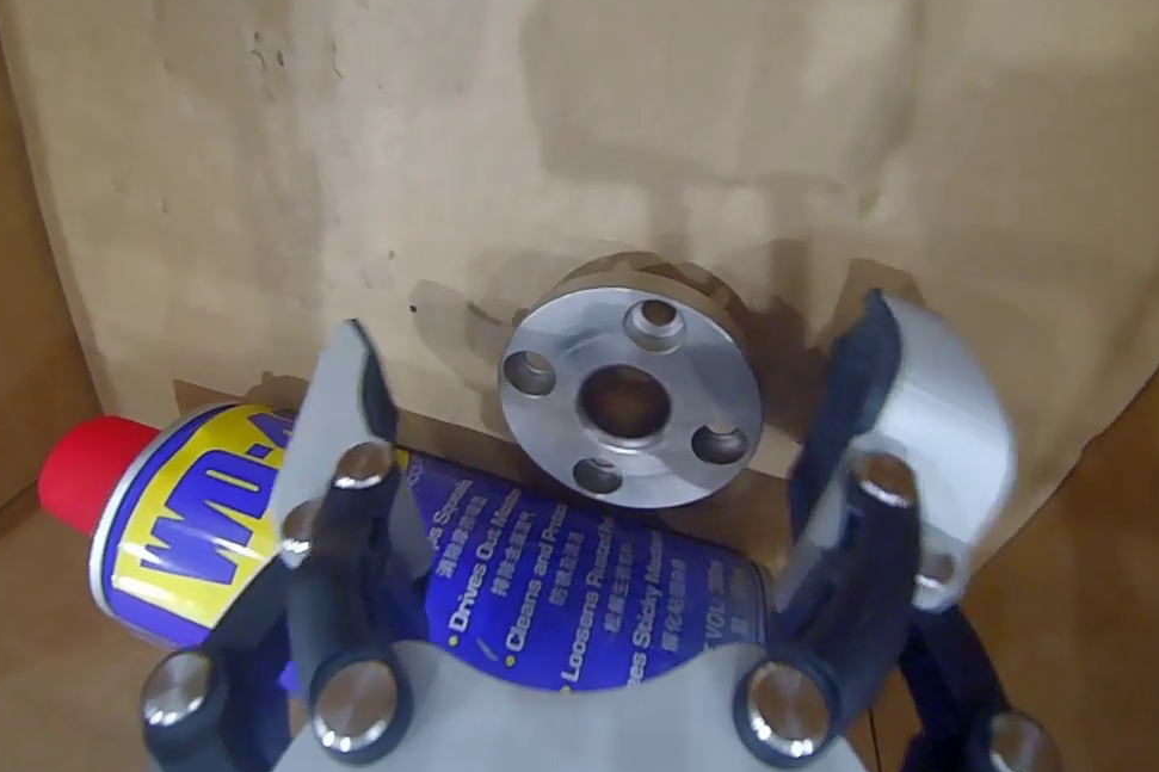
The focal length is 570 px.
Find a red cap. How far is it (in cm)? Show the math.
Position in the image: (78, 479)
Endpoints: (55, 517), (120, 418)
Apparent span = √((120 - 55)² + (517 - 418)²) = 118 px
Actual span ≈ 3.1 cm
Distance from the camera = focal length × actual span / apparent span = 570 × 3.1 / 118 = 15.0 cm
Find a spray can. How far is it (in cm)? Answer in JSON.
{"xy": [546, 592], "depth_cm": 12.6}
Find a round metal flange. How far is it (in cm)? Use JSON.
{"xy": [630, 390], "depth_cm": 12.6}
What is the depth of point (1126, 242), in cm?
9.8
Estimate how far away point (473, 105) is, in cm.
11.6
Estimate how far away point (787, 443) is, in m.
0.139
